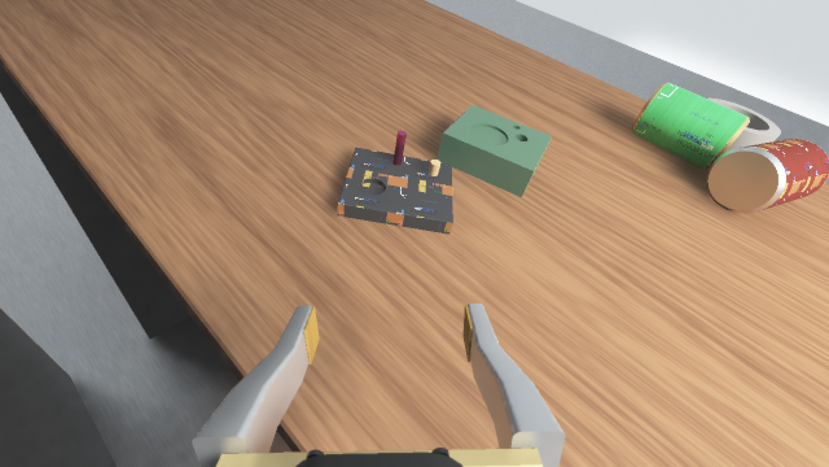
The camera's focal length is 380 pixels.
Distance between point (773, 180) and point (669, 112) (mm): 145 millimetres
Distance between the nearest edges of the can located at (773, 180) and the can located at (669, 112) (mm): 10 millimetres
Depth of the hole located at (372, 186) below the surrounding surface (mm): 5 millimetres
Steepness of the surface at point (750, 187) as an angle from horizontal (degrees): 90 deg
